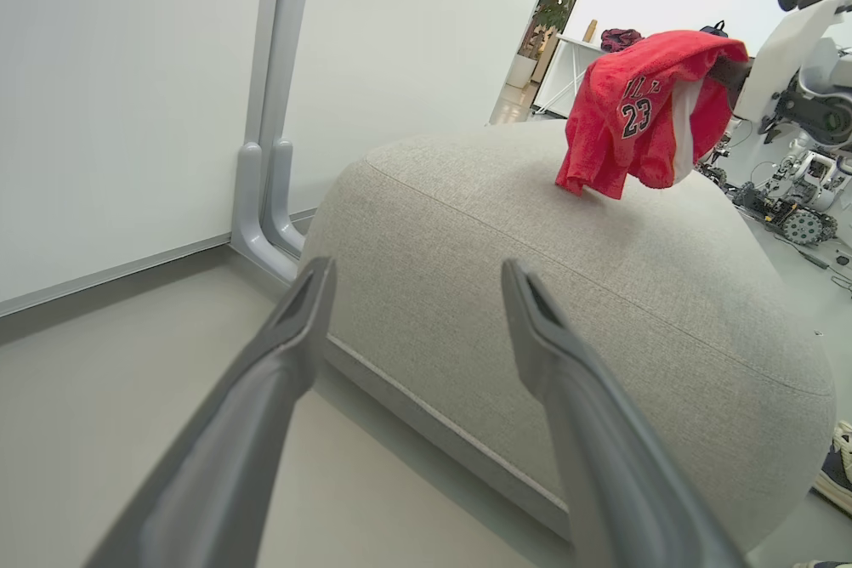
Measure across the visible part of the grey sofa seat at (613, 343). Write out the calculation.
Actual span ≈ 53.8 cm
Opposite edges: (353, 162), (812, 481)
Span in pixels = sqrt((812 - 353)^2 + (481 - 162)^2) = 559 px
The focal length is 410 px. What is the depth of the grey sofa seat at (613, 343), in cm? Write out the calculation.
Depth = focal length * actual span / span in pixels = 410 * 53.8 / 559 = 39.5 cm
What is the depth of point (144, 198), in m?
0.56
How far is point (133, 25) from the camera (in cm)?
44.2
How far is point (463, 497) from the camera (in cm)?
52.1
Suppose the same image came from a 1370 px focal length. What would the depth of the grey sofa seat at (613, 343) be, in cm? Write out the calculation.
Depth = focal length * actual span / span in pixels = 1370 * 53.8 / 559 = 131.9 cm
